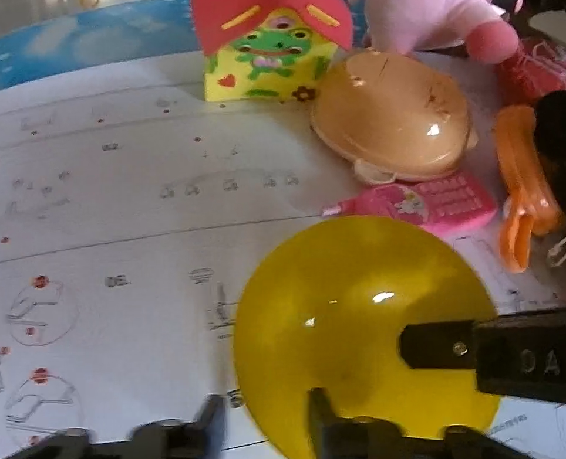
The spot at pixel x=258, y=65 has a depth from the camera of 11.0 inches.
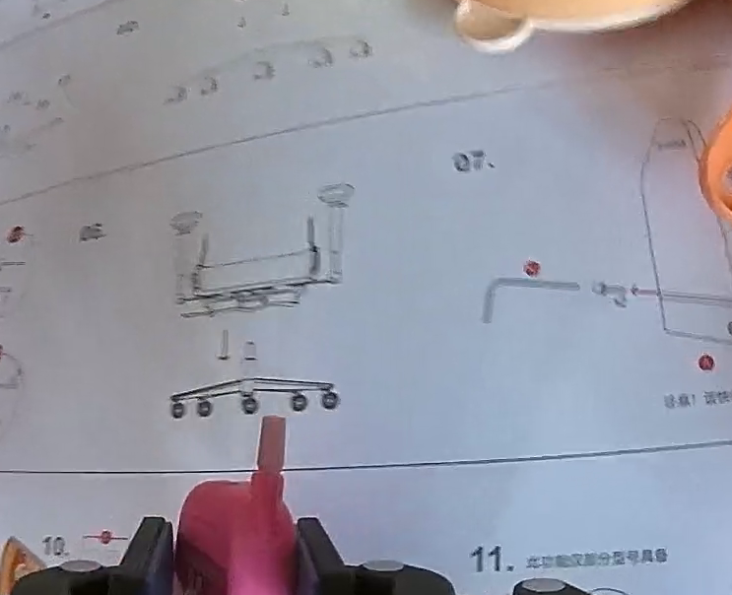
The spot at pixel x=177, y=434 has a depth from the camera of 8.1 inches.
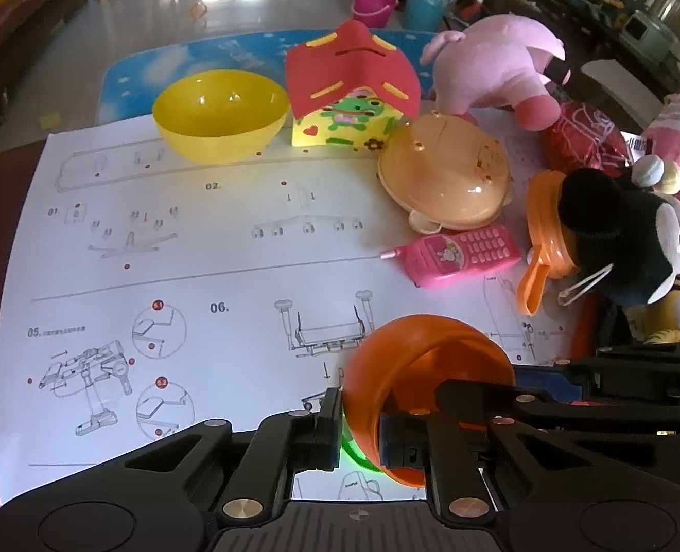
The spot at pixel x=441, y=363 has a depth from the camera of 5.5 inches.
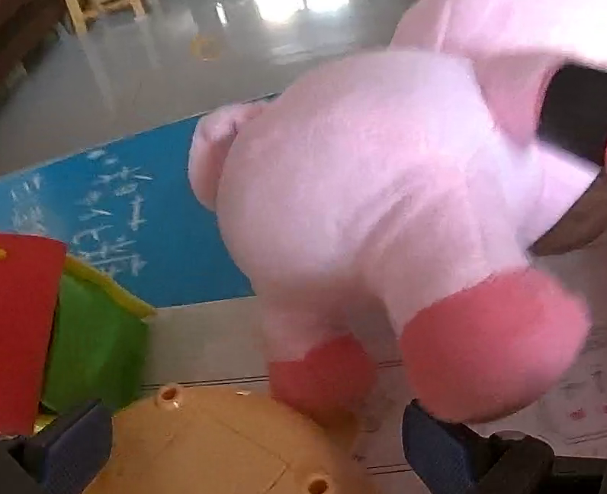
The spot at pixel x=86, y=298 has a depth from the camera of 7.4 inches.
